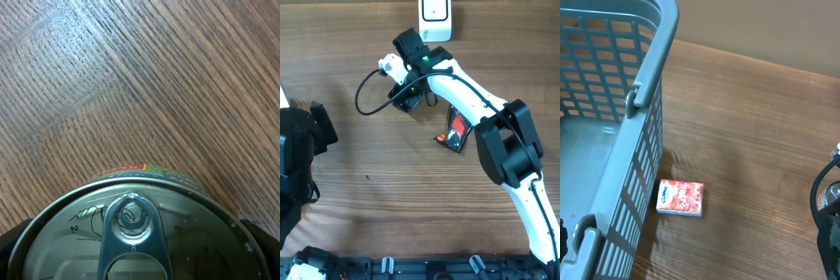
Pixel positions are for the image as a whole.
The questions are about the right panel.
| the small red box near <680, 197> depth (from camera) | 0.407 m |
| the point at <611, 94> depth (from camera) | 0.403 m |
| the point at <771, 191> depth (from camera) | 0.446 m |
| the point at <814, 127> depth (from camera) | 0.517 m |
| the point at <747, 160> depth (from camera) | 0.476 m |
